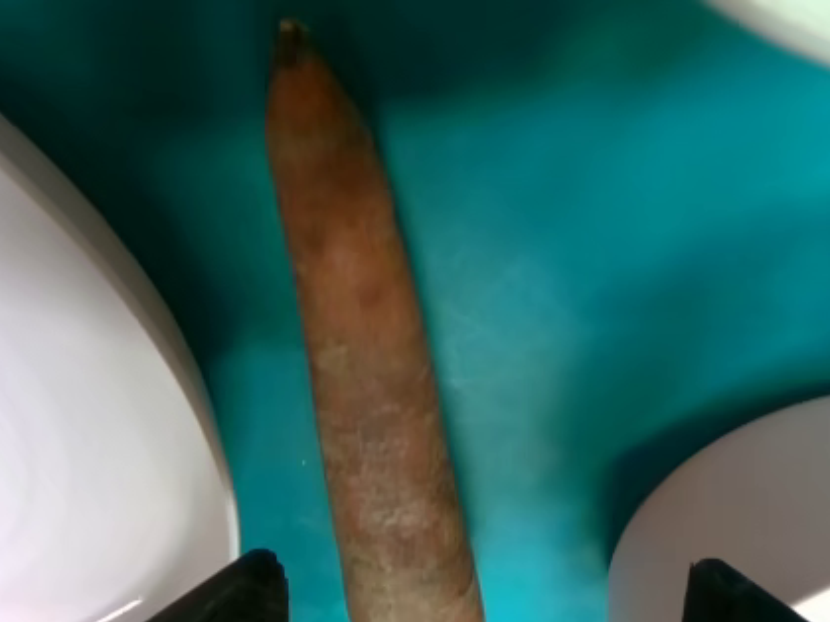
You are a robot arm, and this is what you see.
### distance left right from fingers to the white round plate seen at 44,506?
8.6 cm to the left

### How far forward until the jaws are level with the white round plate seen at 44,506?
2.8 cm

